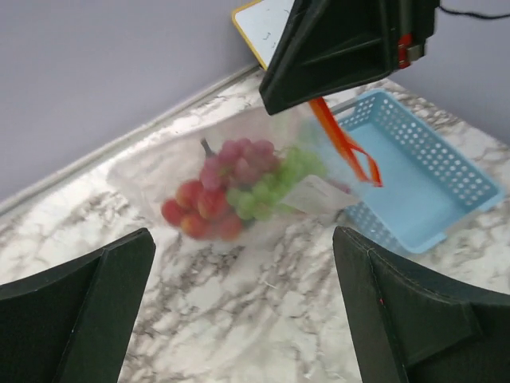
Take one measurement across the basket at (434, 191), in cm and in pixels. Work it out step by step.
Actual size ≈ 22.2 cm
Edges: (357, 226), (435, 132)
Apparent size = √((435 − 357)² + (226 − 132)²) = 122 px
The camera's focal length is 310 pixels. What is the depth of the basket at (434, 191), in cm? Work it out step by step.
Distance from the camera = focal length × actual size ÷ apparent size = 310 × 22.2 ÷ 122 = 56.4 cm
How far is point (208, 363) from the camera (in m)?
0.429
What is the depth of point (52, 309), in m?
0.075
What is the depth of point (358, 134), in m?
0.658
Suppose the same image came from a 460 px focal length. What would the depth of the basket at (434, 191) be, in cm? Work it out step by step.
Distance from the camera = focal length × actual size ÷ apparent size = 460 × 22.2 ÷ 122 = 83.7 cm
